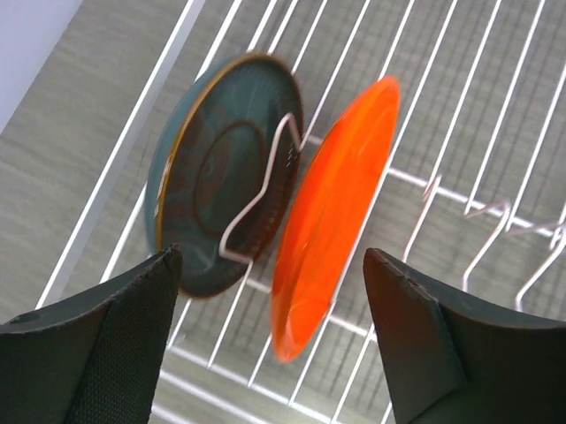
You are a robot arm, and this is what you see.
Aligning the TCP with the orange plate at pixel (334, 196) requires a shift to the right.
